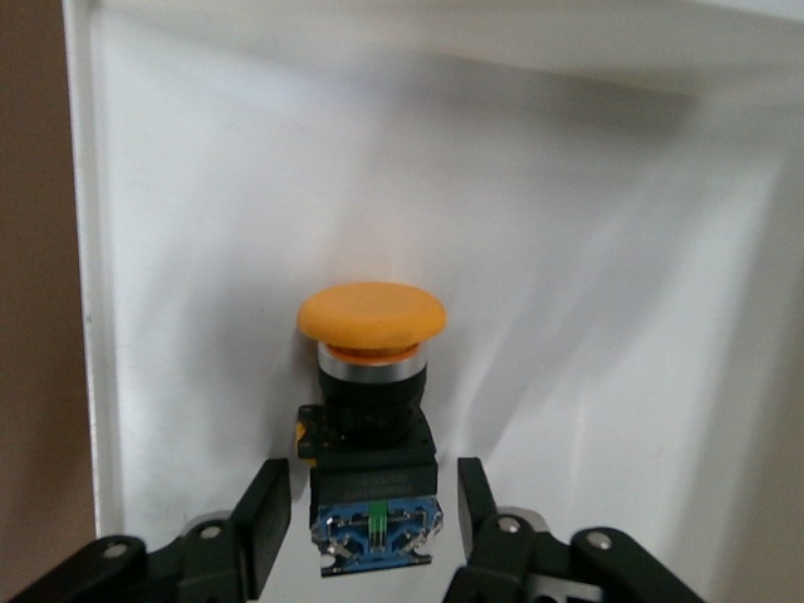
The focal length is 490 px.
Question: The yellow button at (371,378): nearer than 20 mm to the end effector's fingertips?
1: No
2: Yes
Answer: 1

